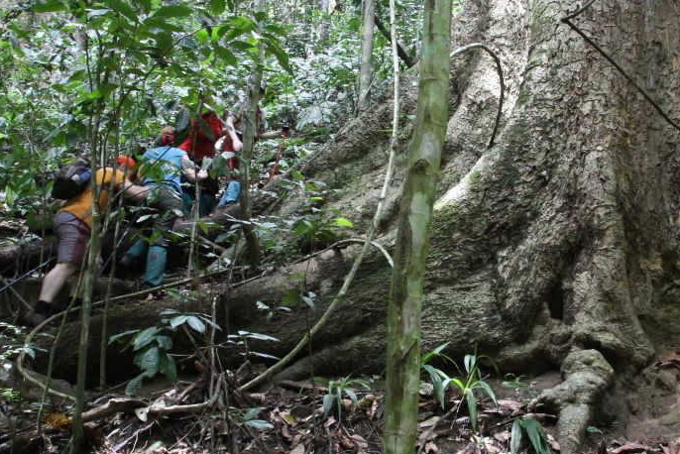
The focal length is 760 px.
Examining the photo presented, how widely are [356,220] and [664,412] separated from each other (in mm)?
1954

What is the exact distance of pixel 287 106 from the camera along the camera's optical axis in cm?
931

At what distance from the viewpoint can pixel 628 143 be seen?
4.14 metres

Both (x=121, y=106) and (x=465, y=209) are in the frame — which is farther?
(x=465, y=209)

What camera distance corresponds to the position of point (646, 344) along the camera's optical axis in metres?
3.86

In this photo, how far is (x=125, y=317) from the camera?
4.35 metres

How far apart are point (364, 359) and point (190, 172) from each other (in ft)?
4.36

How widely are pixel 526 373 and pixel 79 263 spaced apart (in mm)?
3151

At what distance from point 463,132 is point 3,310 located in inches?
136

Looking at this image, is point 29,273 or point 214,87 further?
point 29,273

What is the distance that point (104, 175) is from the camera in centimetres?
329

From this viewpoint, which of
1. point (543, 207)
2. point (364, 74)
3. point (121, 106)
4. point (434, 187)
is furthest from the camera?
point (364, 74)

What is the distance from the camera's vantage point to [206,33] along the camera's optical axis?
3227 mm

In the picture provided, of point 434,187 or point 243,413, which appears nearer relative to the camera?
point 434,187

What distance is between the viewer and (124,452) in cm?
350

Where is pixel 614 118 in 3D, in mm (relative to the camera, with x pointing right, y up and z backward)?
(1531, 607, -4126)

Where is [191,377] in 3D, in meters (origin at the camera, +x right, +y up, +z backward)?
(-0.79, -0.80, -4.17)

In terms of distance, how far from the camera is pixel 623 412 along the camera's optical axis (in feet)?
12.0

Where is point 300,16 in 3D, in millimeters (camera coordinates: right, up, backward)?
(-683, 3748, -13403)

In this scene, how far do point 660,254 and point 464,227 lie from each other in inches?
43.6

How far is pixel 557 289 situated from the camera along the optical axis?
4.03 metres

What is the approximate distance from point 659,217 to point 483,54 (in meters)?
1.49

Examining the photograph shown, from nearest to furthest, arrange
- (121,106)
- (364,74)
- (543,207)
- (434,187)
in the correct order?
(434,187), (121,106), (543,207), (364,74)
